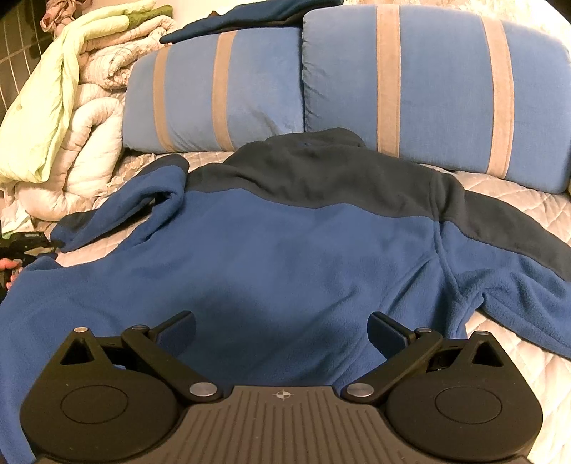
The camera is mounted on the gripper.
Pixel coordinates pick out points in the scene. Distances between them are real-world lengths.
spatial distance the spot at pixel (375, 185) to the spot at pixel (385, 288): 169 millimetres
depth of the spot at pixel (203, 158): 626 millimetres
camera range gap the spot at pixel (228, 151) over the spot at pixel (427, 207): 295 millimetres
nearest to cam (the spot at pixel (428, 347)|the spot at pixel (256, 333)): The spot at pixel (428, 347)
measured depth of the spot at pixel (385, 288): 253 millimetres
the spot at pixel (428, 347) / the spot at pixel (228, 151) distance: 640 millimetres
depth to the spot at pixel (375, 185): 356 millimetres
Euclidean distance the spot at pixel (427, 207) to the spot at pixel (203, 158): 529 millimetres
